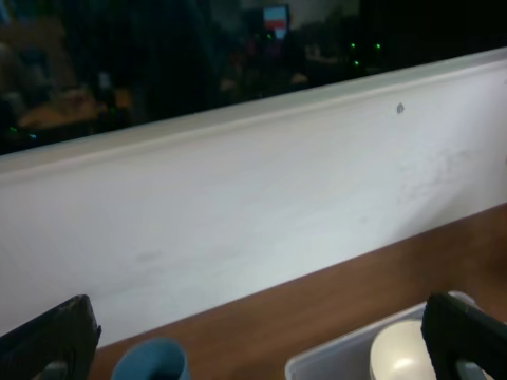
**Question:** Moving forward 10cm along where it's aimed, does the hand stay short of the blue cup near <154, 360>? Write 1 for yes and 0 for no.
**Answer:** 1

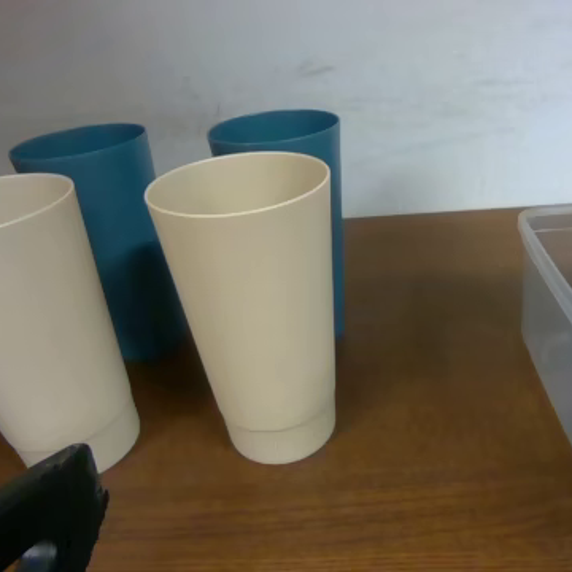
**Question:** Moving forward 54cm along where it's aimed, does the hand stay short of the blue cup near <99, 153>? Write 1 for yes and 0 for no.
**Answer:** 0

